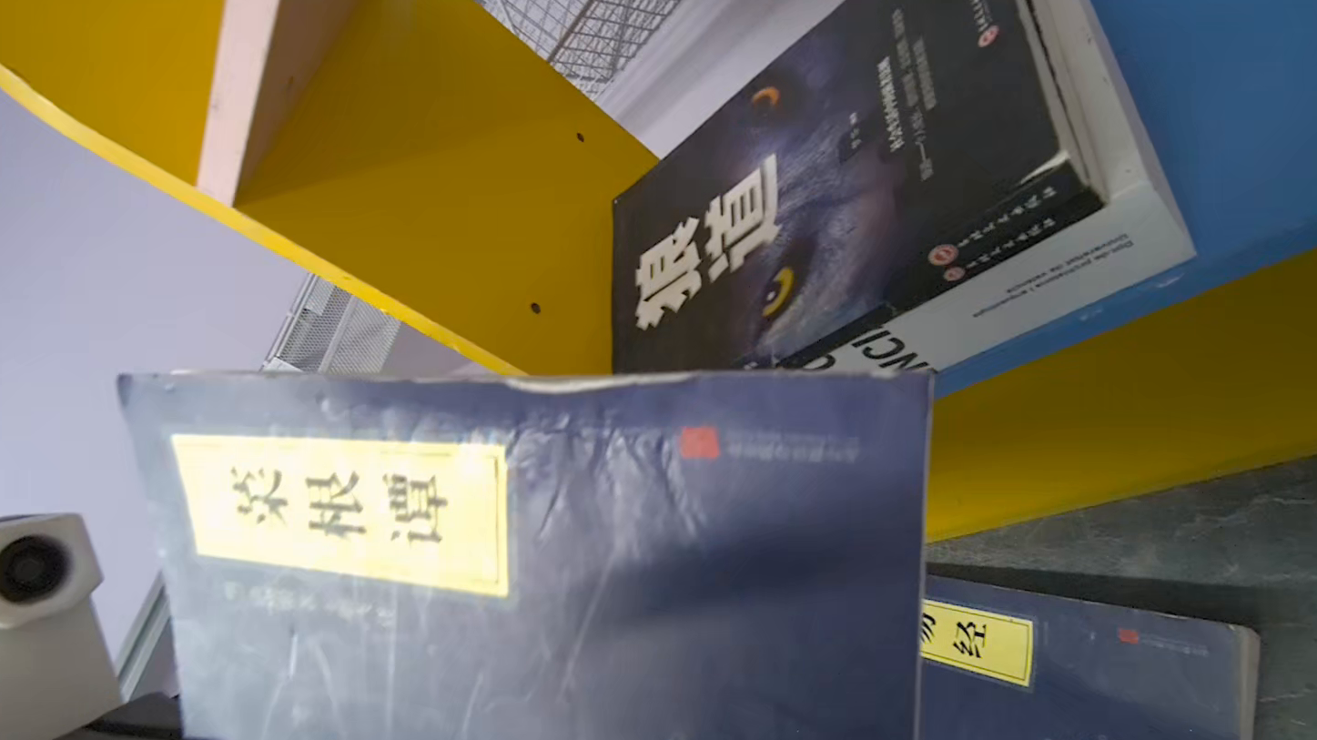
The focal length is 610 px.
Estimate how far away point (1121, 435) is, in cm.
31.3
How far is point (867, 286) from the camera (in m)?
0.21
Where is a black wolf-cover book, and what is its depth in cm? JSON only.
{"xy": [883, 168], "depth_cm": 22.6}
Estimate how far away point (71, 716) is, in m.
0.21
